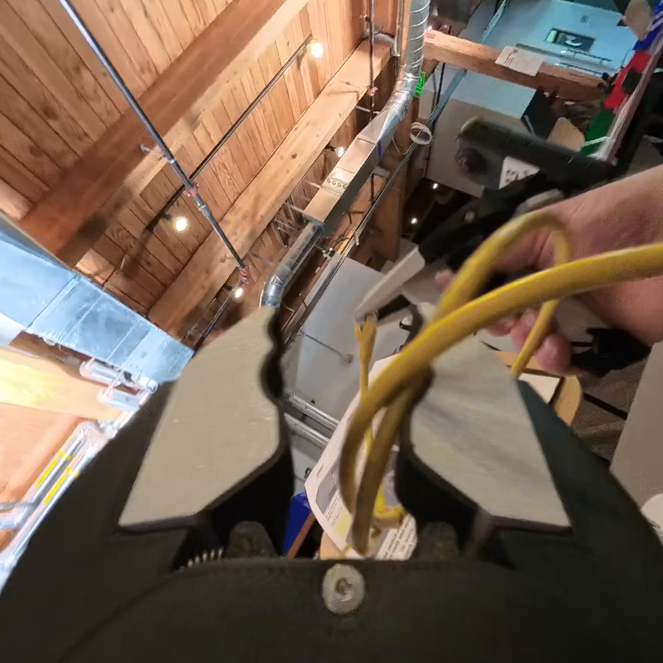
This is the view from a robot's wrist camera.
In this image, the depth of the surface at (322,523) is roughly 0.50 meters.
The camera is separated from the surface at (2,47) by 1.82 meters.
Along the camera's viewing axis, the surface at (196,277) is 3.41 meters out.
